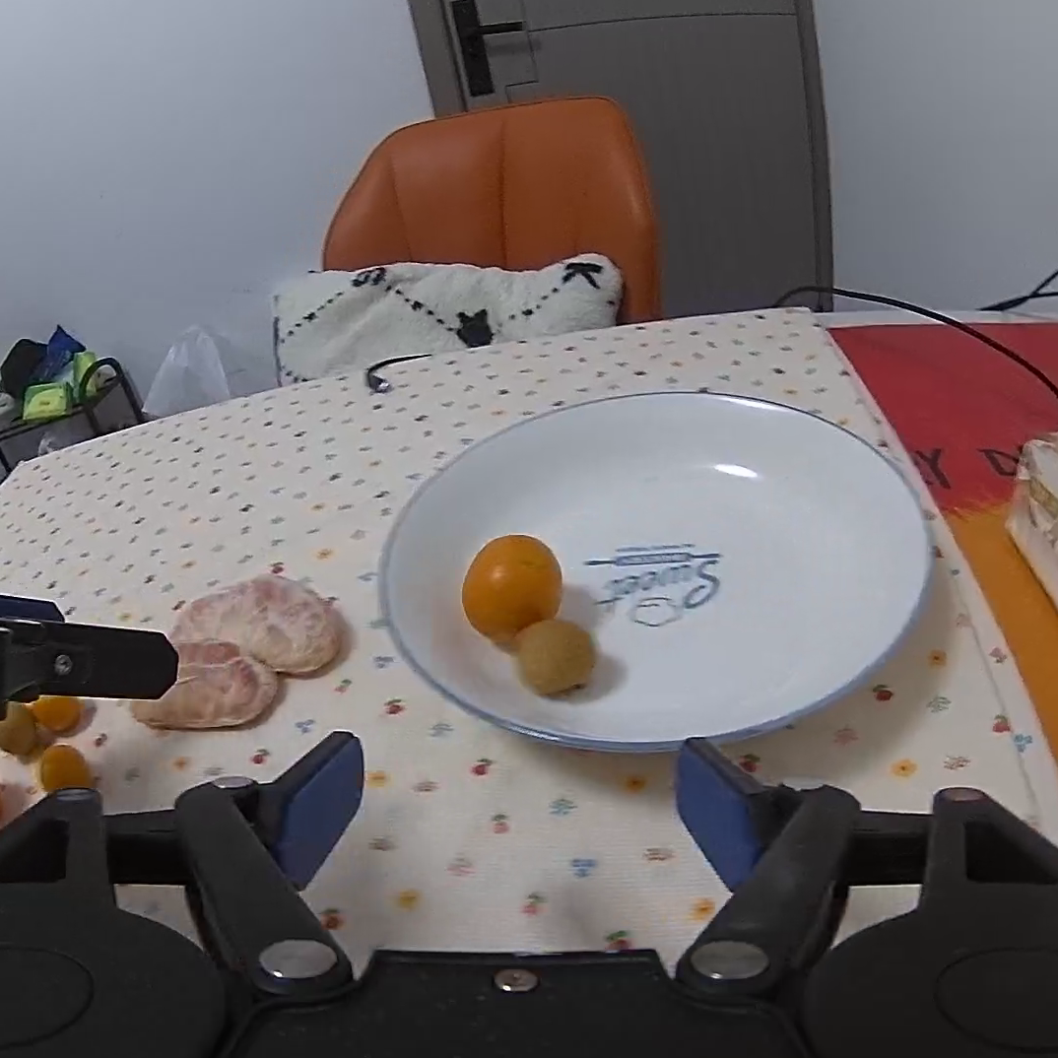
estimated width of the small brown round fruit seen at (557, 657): 0.03 m.
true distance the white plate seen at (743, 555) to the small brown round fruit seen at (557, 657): 0.10 m.
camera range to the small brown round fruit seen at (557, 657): 0.24 m.
